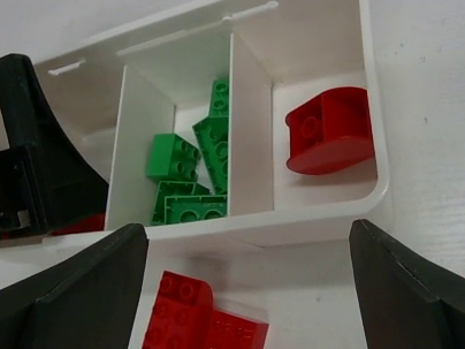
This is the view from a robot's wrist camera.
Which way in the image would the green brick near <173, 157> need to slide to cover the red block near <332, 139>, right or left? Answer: right
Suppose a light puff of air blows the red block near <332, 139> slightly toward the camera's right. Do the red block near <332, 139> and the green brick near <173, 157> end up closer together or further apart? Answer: further apart
